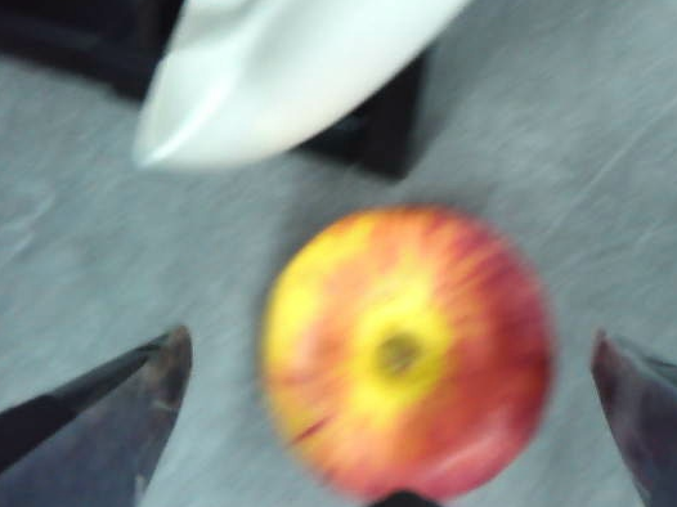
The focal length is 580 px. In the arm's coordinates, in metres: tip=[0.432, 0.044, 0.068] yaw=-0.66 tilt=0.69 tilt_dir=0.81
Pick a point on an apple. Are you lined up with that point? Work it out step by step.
Apple: at (408, 341)
Spot straight below the gripper: (394, 342)
Gap right in the image ≈ 0.003 m
Gap up in the image ≈ 0.000 m
Image right, in the arm's axes = (cos(yaw), sin(yaw)) = (cos(-0.66), sin(-0.66)) = (0.790, -0.613)
Image up, in the arm's axes = (-sin(yaw), cos(yaw)) = (0.613, 0.790)
Move = gap right · image right + gap up · image up = 0.003 · (0.790, -0.613) + 0.000 · (0.613, 0.790) = (0.002, -0.002) m
New position = tip + move = (0.432, 0.044) + (0.002, -0.002) = (0.434, 0.042) m
Length of the move = √(0.002² + (-0.002)²) = 0.003 m
Lined up (within 0.02 m)? 0.003 < 0.02, so yes
